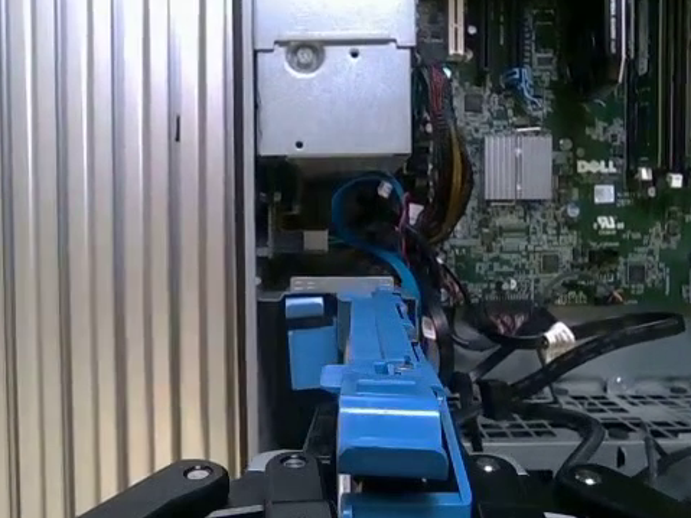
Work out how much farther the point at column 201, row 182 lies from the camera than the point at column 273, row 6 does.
169 mm

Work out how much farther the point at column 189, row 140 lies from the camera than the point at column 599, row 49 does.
86 mm

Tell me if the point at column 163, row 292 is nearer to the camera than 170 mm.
No

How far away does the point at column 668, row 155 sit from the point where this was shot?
366 mm

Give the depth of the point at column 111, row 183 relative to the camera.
393 mm

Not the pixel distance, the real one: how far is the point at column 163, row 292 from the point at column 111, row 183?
84 mm

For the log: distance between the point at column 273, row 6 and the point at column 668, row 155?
276 mm

